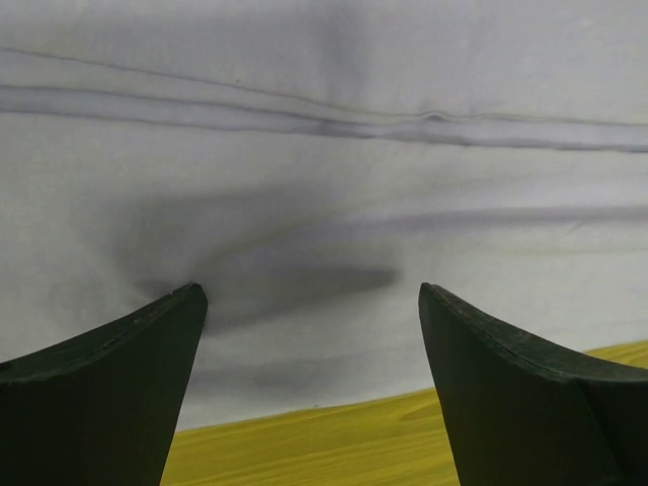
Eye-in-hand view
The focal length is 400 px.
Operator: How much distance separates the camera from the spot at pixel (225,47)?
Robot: The z-distance from the camera to the spot at pixel (225,47) is 12.4 centimetres.
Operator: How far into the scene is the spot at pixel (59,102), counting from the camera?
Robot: The spot at pixel (59,102) has a depth from the camera of 11.9 centimetres.
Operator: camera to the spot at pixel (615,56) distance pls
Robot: The photo places the spot at pixel (615,56) at a depth of 15.3 centimetres.
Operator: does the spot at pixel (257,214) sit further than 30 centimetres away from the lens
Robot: no
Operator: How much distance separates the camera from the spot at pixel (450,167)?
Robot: The distance between the lens and the spot at pixel (450,167) is 15.6 centimetres.
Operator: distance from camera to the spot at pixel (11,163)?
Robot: From the viewpoint of this photo, the spot at pixel (11,163) is 12.2 centimetres away.
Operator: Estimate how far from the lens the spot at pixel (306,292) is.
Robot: The spot at pixel (306,292) sits 16.3 centimetres from the camera.
